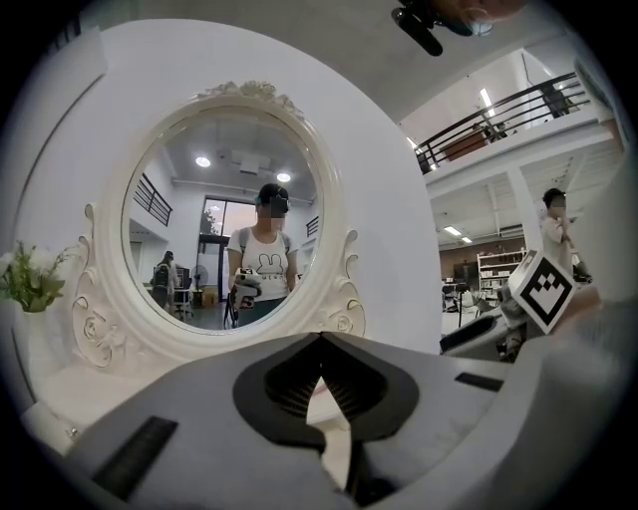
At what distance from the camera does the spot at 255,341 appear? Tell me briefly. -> About 22.7 centimetres.
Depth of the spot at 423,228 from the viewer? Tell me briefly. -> The spot at 423,228 sits about 69.9 centimetres away.
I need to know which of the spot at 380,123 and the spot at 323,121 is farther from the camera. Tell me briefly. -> That's the spot at 380,123.
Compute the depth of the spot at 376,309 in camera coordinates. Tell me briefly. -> Estimated at 43.4 centimetres.
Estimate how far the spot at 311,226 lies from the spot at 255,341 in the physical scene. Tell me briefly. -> They're about 27.0 centimetres apart.
